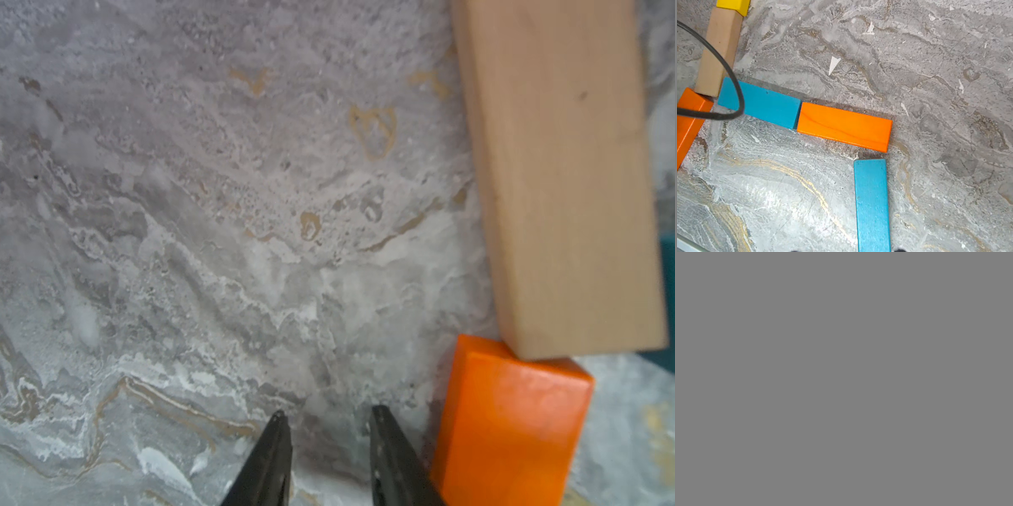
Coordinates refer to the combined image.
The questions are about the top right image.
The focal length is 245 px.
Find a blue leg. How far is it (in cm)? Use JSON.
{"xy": [872, 213], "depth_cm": 22.5}
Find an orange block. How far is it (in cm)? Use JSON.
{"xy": [679, 132], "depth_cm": 26.8}
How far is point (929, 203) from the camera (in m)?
0.23
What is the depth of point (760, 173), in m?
0.26
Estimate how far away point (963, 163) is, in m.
0.23
